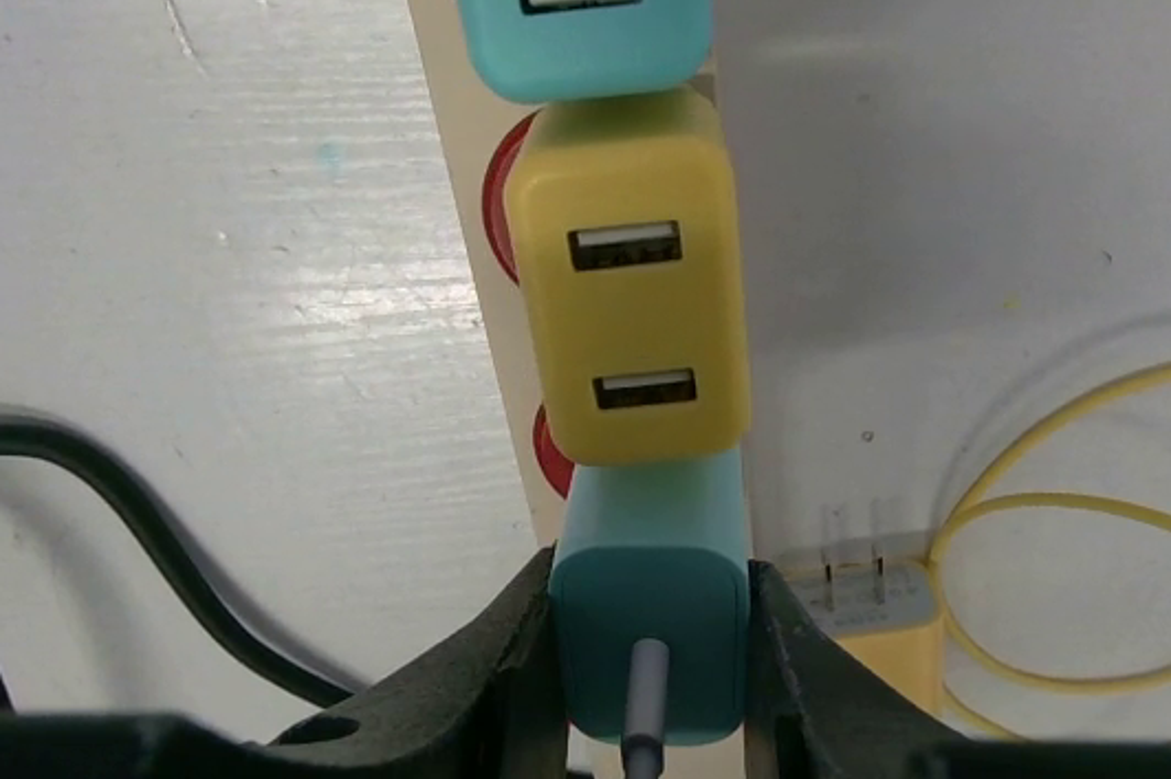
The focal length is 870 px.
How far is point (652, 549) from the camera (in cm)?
11.5
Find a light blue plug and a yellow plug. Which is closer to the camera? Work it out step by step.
Light blue plug: at (652, 549), depth ~ 11.5 cm
Yellow plug: at (619, 192), depth ~ 9.0 cm
Depths: 9.0 < 11.5
Closer to the camera: yellow plug
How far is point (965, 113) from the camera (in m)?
0.163
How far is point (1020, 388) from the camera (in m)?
0.197
